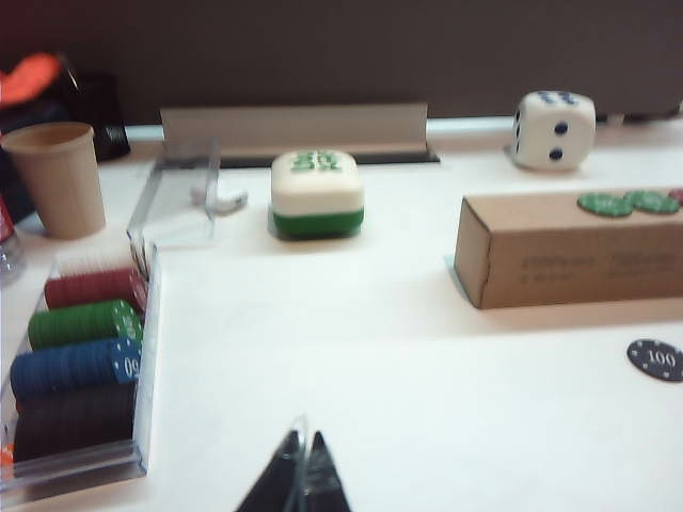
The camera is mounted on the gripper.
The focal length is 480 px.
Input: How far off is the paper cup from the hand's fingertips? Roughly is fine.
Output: 41 cm.
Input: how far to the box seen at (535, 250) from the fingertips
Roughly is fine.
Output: 29 cm.
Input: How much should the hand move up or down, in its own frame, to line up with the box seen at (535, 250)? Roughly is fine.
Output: Down by 8 cm.
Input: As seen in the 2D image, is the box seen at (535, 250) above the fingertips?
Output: Yes.
